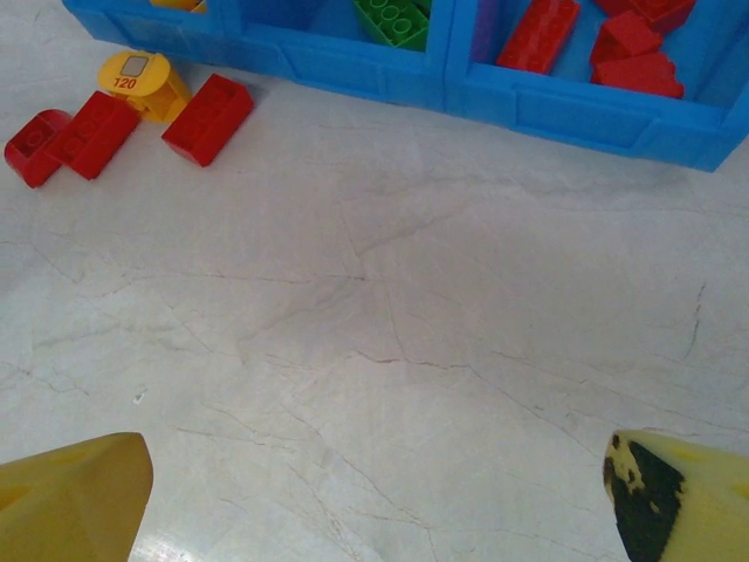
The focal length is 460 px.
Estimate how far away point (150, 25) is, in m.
0.332
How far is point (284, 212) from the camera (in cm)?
31.4
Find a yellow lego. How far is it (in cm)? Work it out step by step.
Position in the image: (138, 76)
Opposite edges: (130, 104), (164, 58)
Size in pixels = sqrt((164 - 130)^2 + (104 - 58)^2) = 57 px
Real size: about 4.4 cm
Depth = focal length * real size / size in pixels = 460 * 4.4 / 57 = 35.5 cm
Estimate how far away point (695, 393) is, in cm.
23.3
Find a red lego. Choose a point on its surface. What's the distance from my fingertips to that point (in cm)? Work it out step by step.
Where the fingertips would meet: at (376, 456), depth: about 9.3 cm
Red lego: at (214, 114), depth: about 33.0 cm
Ahead = object depth - fingertip depth = 33.0 - 9.3 = 23.7 cm
Right of the fingertips: about -11.3 cm
Down from the fingertips: about -15.6 cm
Total distance = sqrt(ahead^2 + right^2 + down^2) = sqrt(23.7^2 + (-11.3)^2 + (-15.6)^2) = 30.5 cm
